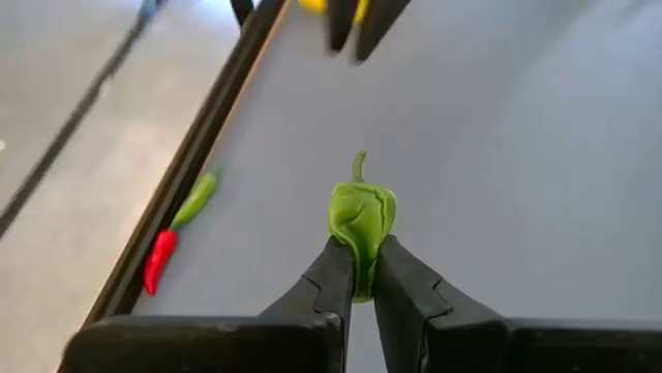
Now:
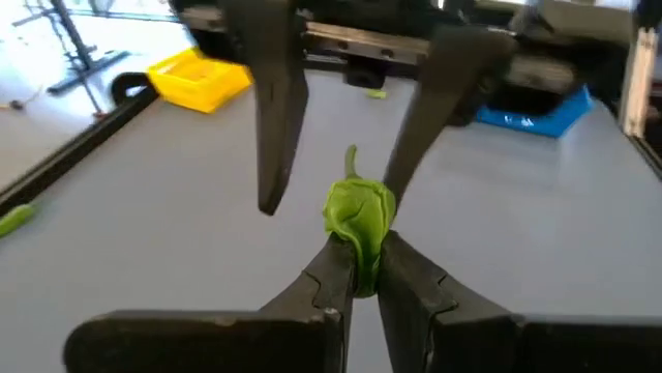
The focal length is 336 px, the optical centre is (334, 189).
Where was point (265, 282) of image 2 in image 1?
[516, 286]
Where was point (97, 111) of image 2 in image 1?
out of view
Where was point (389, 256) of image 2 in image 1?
on the gripper
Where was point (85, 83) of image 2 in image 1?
out of view
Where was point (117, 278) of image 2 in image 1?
hidden
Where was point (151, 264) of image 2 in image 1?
hidden
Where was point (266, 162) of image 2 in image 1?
moved
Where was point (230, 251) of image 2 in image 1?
[461, 241]
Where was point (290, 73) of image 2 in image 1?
moved
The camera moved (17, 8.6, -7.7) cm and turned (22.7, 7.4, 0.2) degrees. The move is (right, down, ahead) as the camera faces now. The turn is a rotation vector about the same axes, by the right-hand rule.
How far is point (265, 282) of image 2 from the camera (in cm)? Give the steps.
Same point in image 1: (516, 286)
Lens distortion: small
Corrected for the turn = (516, 286) rotated by (-22.7, -7.4, -0.2) degrees = (496, 445)
Shift in x = 496 − 265 = 231 px
Pixels from centre = 496 − 334 = 162 px
Depth = (focal length × move right − pixels from centre × move ahead) / shift = (336 × 17 − 162 × (-7.7)) / 231 = (5712 − (-1247.4)) / 231 = 6959.4 / 231 = 30.1 cm
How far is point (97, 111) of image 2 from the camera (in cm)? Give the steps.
Same point in image 1: out of view, so can't triangulate
Depth by eye ≈ 201.1 cm
